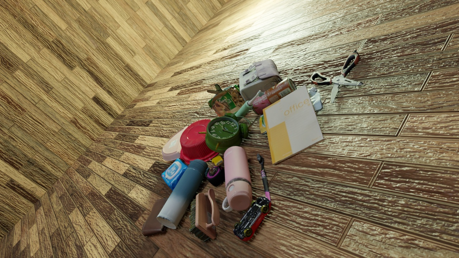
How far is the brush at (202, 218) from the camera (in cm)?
83.1
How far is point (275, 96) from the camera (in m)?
1.012
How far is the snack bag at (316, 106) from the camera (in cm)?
93.7
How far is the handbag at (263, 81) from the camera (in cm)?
116.0
